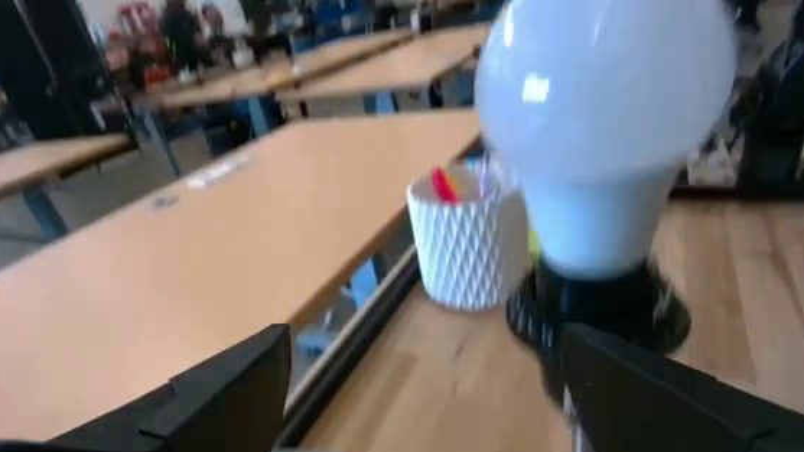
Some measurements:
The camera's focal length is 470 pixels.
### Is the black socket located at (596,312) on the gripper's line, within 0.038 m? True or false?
False

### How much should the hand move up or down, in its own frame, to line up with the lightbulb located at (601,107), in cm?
Up by 5.2 cm

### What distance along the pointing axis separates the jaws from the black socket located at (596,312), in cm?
Approx. 4.9 cm

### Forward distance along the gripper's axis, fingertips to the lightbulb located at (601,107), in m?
Approx. 0.024 m

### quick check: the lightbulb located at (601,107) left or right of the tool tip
Right

